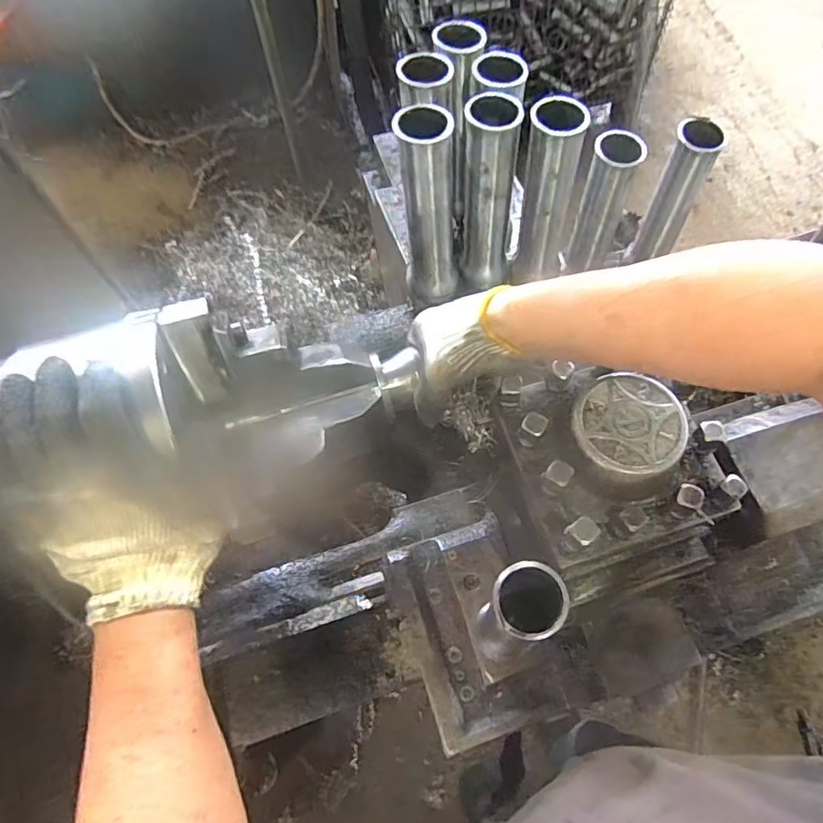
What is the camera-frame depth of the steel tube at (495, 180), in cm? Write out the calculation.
Opposite edges: (494, 93), (486, 289)
Physical span across the line of sight ≈ 20.3 cm
Apparent span = √((494 − 486)² + (289 − 93)²) = 196 px
Focal length ≈ 540 px
Distance = focal length × physical span / apparent span = 540 × 20.3 / 196 = 55.9 cm
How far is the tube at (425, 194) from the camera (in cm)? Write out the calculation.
Opposite edges: (422, 104), (428, 307)
Physical span across the line of sight ≈ 20.1 cm
Apparent span = √((428 − 422)² + (307 − 104)²) = 203 px
Distance = focal length × physical span / apparent span = 540 × 20.1 / 203 = 53.5 cm
